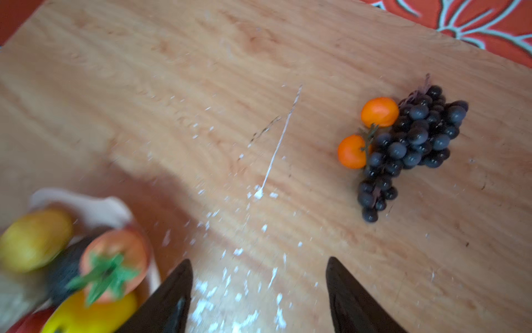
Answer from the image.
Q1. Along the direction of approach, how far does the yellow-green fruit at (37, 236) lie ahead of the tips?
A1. 7.8 centimetres

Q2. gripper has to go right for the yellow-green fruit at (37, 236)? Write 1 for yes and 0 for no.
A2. 0

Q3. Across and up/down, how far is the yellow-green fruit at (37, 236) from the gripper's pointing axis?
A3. left: 22.5 centimetres / down: 6.4 centimetres

